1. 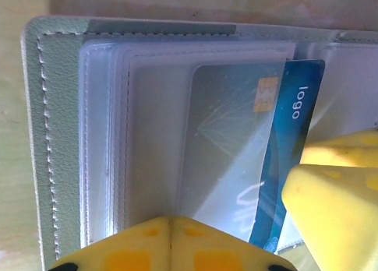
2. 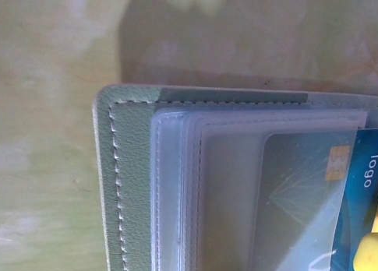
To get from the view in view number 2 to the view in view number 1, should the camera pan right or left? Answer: Right
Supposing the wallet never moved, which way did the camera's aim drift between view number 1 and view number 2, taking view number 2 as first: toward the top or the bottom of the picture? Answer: The bottom
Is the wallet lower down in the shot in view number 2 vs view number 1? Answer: Yes
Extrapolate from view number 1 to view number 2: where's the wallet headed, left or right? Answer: Right
